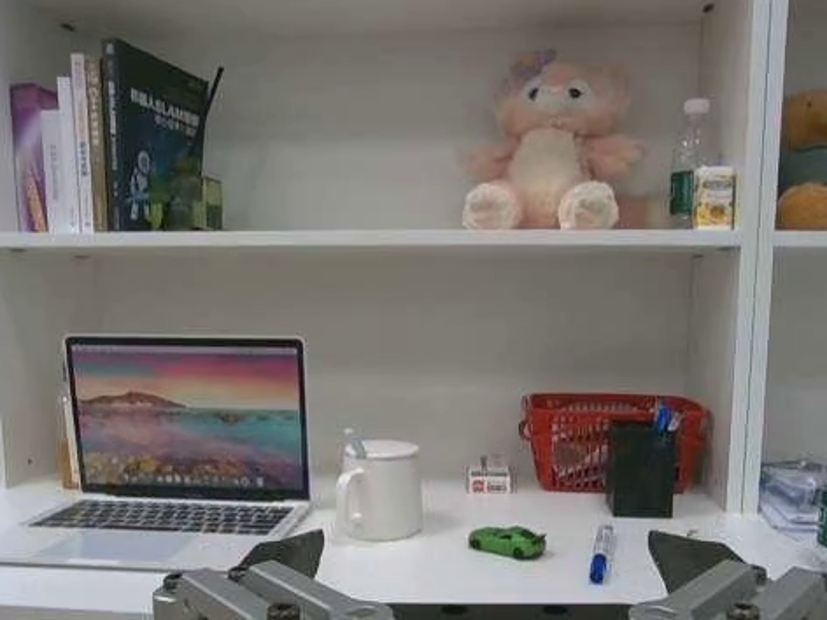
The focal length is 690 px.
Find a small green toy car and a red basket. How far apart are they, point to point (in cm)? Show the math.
Small green toy car: at (519, 543), depth ≈ 69.0 cm
Red basket: at (565, 426), depth ≈ 91.0 cm
Difference across the image ≈ 13.3 cm
Depth difference = 91.0 - 69.0 = 22.0 cm
Total distance = √(difference across the image² + depth difference²) = √(13.3² + 22.0²) = 25.7 cm
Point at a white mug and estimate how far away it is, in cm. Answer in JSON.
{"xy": [379, 486], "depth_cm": 73.4}
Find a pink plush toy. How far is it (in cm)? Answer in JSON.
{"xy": [545, 176], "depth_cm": 91.0}
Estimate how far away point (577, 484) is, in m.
0.937
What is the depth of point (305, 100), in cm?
106.5
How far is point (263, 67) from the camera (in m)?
1.063
